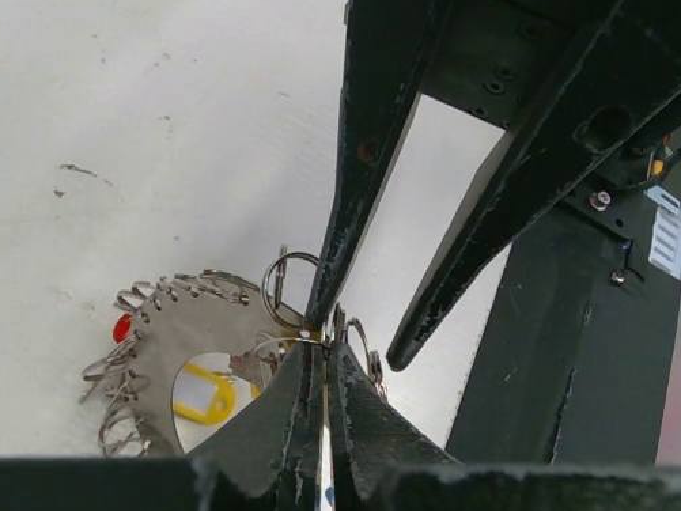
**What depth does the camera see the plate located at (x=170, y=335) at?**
In this image, the depth of the plate located at (x=170, y=335) is roughly 0.24 m.

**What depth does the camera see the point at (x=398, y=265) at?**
In this image, the depth of the point at (x=398, y=265) is roughly 0.34 m.

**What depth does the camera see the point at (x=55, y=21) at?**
In this image, the depth of the point at (x=55, y=21) is roughly 0.33 m.

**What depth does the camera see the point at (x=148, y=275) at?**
In this image, the depth of the point at (x=148, y=275) is roughly 0.29 m.

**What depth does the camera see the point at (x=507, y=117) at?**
In this image, the depth of the point at (x=507, y=117) is roughly 0.13 m.

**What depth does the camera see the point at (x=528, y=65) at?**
In this image, the depth of the point at (x=528, y=65) is roughly 0.12 m.

